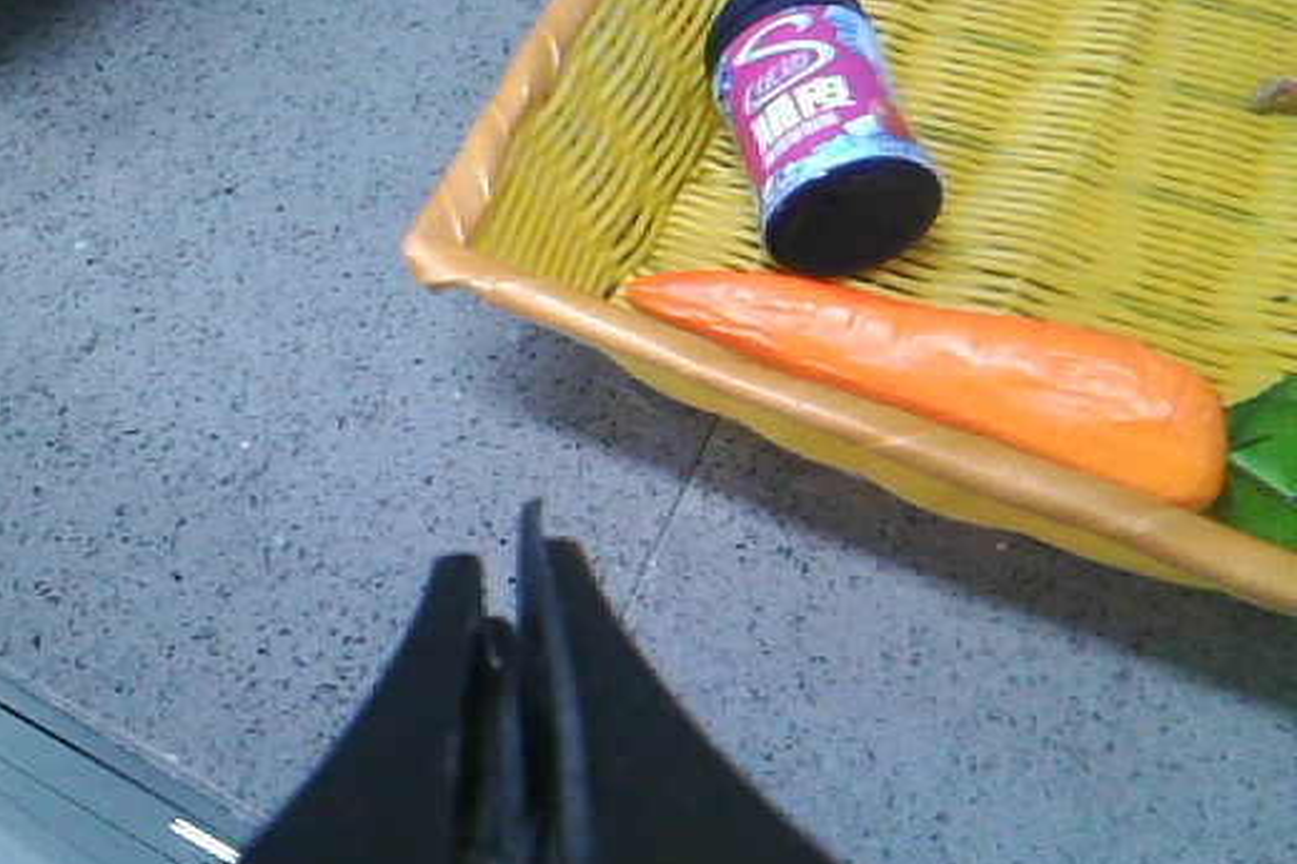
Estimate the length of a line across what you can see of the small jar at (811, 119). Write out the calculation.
Actual size ≈ 4.2 cm
Edge pixels: (738, 144), (893, 93)
Size in the image = √((893 − 738)² + (144 − 93)²) = 163 px
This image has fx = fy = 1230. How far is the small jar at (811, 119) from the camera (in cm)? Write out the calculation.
Distance from the camera = focal length × actual size ÷ size in the image = 1230 × 4.2 ÷ 163 = 31.7 cm
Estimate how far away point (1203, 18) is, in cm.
40.9
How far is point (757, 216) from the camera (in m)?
0.330
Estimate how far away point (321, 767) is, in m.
0.078
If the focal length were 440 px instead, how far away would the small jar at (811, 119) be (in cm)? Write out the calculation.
Distance from the camera = focal length × actual size ÷ size in the image = 440 × 4.2 ÷ 163 = 11.3 cm
